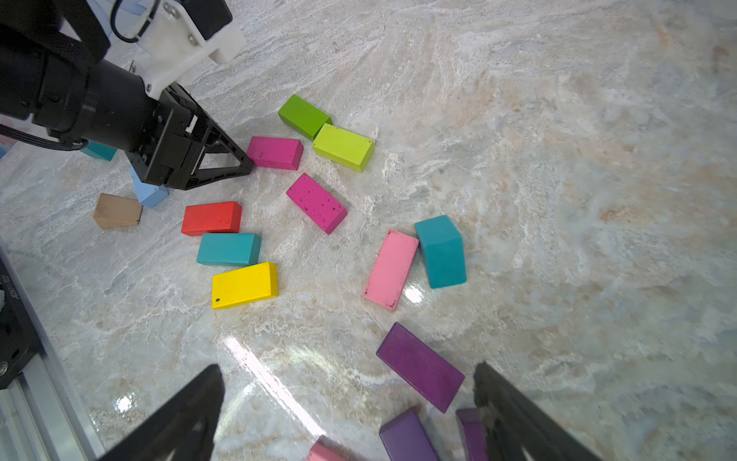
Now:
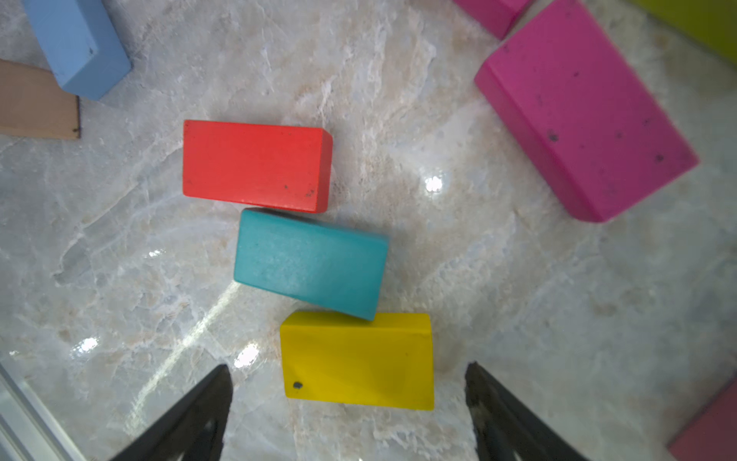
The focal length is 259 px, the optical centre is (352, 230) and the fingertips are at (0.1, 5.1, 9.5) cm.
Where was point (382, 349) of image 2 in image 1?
[251, 274]
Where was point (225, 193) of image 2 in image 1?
[198, 227]
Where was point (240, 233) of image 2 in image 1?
[201, 241]
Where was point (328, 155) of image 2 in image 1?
[238, 211]
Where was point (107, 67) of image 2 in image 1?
[159, 194]
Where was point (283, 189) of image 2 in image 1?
[219, 222]
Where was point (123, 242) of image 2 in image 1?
[147, 265]
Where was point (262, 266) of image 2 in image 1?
[208, 252]
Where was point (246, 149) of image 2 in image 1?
[207, 211]
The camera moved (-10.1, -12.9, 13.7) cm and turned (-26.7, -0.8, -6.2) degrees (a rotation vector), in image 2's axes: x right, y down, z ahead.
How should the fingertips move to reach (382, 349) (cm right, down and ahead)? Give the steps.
Match in image 1: (251, 274)
Lens distortion: small
With the camera's turn undone = (251, 274) rotated by (26.7, 0.8, 6.2) degrees = (254, 139)
Parallax in y = 139 - 349 = -210 px
Pixels from centre = 139 - 230 = -91 px
Depth = (focal length * move down - pixels from centre * move ahead) / parallax = (259 * (-12.9) - (-91) * 13.7) / (-210) = (-3341.1 - (-1246.7)) / (-210) = -2094.4 / (-210) = 10.0 cm
Right of the camera ≈ 1.2 cm
Down from the camera ≈ 4.3 cm
From the fingertips = (right, down, depth) - fingertips = (1.2, 4.3, 10.0) - (0.1, 5.1, 9.5) = (1.1, -0.8, 0.5) cm
Between the fingers? maybe
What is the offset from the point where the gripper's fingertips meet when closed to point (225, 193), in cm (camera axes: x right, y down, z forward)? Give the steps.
Match in image 1: (198, 227)
Lens distortion: small
With the camera's turn undone = (198, 227) rotated by (26.7, 0.8, 6.2) degrees = (190, 77)
Parallax in y = 77 - 193 = -116 px
Pixels from centre = 77 - 230 = -153 px
Depth = (focal length * move down - pixels from centre * move ahead) / parallax = (259 * (-12.9) - (-153) * 13.7) / (-116) = (-3341.1 - (-2096.1)) / (-116) = -1245 / (-116) = 10.7 cm
Right of the camera = (x - centre x) * depth / focal length = (225 - 352) * 10.7 / 259 = -5.2 cm
Down from the camera = (y - centre y) * depth / focal length = (193 - 230) * 10.7 / 259 = -1.5 cm
From the fingertips = (right, down, depth) - fingertips = (-5.2, -1.5, 10.7) - (0.1, 5.1, 9.5) = (-5.3, -6.6, 1.2) cm
Between the fingers? no
